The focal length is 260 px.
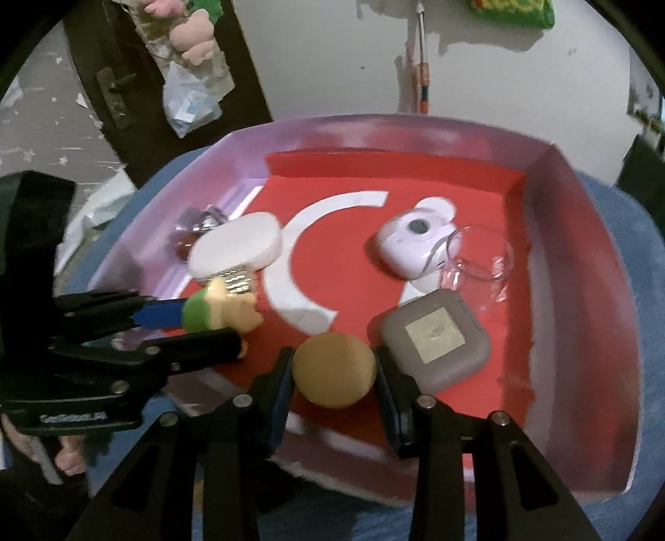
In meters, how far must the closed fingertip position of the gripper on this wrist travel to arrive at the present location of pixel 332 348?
0.021

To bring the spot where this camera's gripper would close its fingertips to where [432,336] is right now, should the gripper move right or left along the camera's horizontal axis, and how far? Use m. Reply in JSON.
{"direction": "right", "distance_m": 0.045}

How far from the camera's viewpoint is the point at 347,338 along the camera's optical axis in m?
0.113

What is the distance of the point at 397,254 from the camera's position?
0.144 meters

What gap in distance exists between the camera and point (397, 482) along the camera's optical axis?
2.81 inches

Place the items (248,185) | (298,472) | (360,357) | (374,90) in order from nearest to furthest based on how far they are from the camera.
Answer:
(298,472) < (360,357) < (248,185) < (374,90)

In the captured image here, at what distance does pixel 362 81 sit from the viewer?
819 mm

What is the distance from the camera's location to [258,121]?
3.411 ft

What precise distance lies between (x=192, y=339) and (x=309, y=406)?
6.7cm

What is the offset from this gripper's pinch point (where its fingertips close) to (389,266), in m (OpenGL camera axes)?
(0.036, 0.051, -0.035)

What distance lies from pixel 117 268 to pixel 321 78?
1.175 m

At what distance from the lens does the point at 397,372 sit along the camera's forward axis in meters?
0.094

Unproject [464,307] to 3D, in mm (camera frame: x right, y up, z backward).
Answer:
(65, -9, -115)

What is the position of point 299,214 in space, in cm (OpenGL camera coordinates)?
(-2.9, 6.4, -21.3)

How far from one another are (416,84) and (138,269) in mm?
1065

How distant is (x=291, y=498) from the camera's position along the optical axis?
0.096 m

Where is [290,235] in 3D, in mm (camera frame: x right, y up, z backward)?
(-35, 43, -201)

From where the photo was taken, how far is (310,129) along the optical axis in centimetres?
20.0

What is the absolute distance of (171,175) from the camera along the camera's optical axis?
0.399 m

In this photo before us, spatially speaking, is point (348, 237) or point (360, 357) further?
point (348, 237)

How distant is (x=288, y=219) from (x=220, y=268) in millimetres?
78

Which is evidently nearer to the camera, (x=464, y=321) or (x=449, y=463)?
(x=449, y=463)

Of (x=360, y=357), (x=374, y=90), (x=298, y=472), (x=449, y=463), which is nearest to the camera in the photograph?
(x=449, y=463)

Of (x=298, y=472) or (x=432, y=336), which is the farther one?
(x=432, y=336)

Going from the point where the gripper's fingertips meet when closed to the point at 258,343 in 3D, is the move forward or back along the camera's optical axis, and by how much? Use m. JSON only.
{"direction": "forward", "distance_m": 0.021}

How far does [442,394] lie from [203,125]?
1.111 m

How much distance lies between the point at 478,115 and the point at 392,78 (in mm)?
384
